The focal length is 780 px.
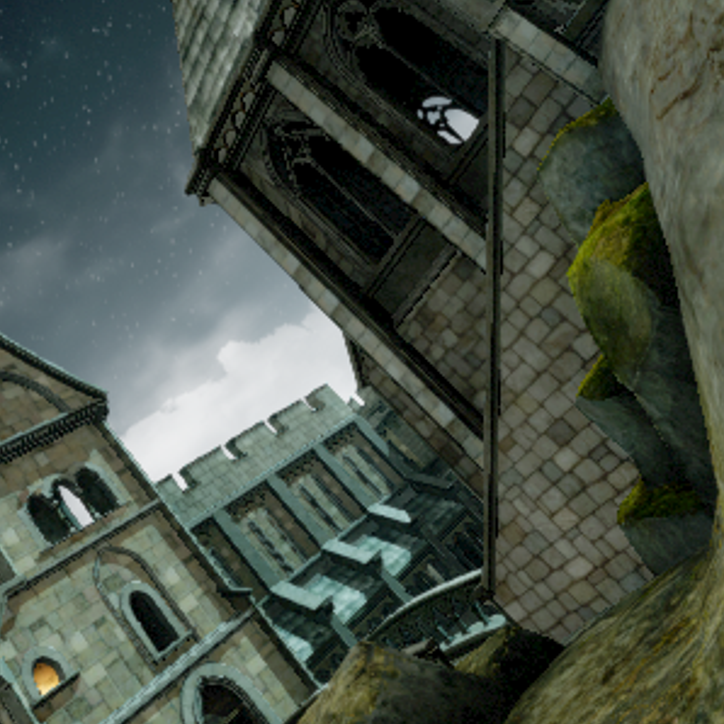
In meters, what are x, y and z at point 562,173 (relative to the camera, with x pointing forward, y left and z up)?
(10.62, -2.52, 2.52)

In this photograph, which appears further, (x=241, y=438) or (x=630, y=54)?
(x=241, y=438)

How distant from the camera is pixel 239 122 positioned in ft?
58.6

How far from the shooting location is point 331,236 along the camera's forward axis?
1799 centimetres

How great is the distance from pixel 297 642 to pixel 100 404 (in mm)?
10361

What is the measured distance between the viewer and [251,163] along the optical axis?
1854 centimetres

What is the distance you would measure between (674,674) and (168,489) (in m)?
24.9

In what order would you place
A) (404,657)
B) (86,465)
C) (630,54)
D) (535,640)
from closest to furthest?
(630,54), (404,657), (535,640), (86,465)

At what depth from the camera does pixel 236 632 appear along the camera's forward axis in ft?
80.7

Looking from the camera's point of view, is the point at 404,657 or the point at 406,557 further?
the point at 406,557

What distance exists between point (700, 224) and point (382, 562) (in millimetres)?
25573

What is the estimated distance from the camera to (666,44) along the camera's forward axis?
25.9 feet

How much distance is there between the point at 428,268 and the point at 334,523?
18.3m

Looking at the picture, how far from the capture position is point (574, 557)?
14.4 metres

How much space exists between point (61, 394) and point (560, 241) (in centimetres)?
1948

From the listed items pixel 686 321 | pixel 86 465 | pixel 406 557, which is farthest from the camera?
pixel 406 557

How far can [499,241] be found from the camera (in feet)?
42.8

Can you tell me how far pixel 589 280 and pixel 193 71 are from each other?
46.5 feet

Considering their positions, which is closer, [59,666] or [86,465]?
[59,666]

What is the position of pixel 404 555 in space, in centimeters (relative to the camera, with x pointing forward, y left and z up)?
(3214, -129, -721)

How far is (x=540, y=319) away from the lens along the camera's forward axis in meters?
13.2

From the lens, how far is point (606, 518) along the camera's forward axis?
13.8 metres

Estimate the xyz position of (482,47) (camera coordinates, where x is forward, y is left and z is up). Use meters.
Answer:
(14.72, -2.19, 5.98)
